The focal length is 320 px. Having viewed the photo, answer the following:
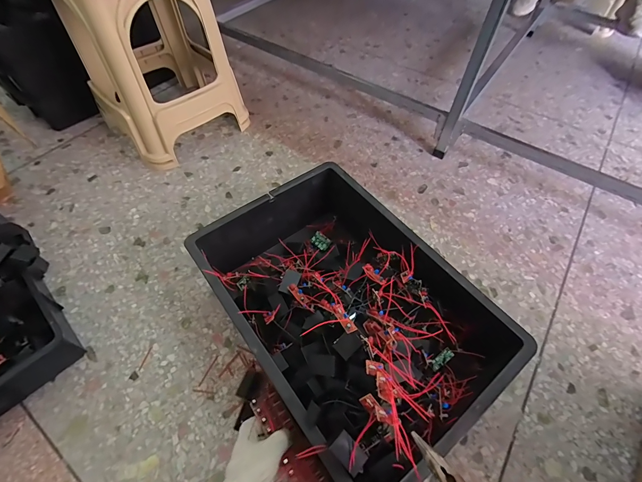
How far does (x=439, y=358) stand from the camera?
53.9 centimetres

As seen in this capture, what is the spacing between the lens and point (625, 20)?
125.7 centimetres

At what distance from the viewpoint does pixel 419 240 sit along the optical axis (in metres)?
0.590

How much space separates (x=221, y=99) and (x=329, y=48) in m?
0.710

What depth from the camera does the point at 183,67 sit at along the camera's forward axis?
1.127 metres

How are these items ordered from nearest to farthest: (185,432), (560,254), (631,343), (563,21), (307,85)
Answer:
1. (185,432)
2. (631,343)
3. (560,254)
4. (307,85)
5. (563,21)

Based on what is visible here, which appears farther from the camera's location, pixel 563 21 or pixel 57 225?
pixel 563 21

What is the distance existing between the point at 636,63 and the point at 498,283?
1.272 meters

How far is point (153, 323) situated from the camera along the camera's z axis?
67.7 centimetres

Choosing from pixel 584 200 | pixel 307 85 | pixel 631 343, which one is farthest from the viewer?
pixel 307 85

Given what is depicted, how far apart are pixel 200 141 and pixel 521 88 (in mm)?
1229

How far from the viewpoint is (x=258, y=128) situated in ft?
3.487

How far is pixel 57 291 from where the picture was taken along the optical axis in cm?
71.0

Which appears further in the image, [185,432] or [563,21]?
[563,21]

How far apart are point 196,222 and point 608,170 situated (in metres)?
1.214

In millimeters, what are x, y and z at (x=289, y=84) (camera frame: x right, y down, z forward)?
(-121, -601, 1221)

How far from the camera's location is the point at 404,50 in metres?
1.358

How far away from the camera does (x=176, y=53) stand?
1.080m

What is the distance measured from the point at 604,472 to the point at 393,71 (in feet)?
4.329

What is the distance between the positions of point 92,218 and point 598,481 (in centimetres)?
120.2

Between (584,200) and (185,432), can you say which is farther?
(584,200)

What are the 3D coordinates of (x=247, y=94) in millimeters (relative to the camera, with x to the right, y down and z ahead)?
(-274, -549, 1193)

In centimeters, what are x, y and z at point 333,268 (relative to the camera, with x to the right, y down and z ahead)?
(2.6, 5.8, 67.3)
